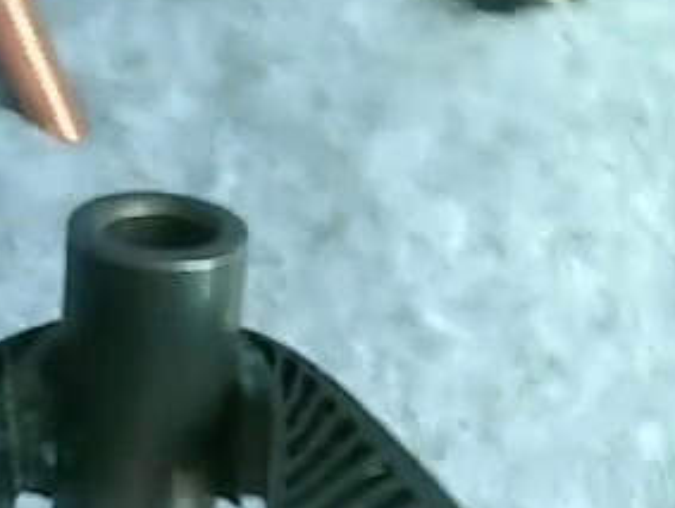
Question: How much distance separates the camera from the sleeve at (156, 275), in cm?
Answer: 10.4 cm

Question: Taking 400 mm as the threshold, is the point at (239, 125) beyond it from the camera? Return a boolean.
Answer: False

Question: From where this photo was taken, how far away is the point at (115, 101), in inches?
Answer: 7.0 in

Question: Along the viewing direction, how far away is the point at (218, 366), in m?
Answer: 0.112 m

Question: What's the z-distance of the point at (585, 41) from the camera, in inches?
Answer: 8.1 in

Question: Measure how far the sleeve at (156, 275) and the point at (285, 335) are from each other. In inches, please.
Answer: 3.8 in

